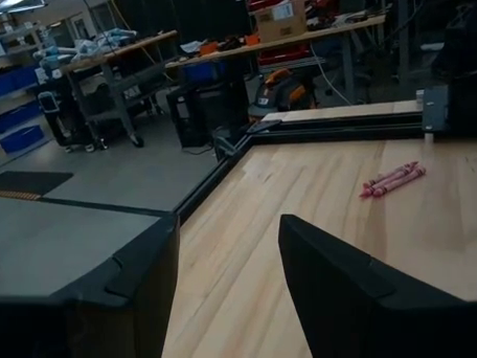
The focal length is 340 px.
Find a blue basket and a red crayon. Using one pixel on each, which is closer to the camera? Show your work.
Blue basket: at (26, 136), depth ≈ 465.1 cm
Red crayon: at (419, 171), depth ≈ 45.9 cm
Compare the depths: 45.9 < 465.1
Closer to the camera: red crayon
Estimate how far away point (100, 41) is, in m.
3.477
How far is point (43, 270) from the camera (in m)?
2.007
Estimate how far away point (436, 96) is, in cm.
57.9
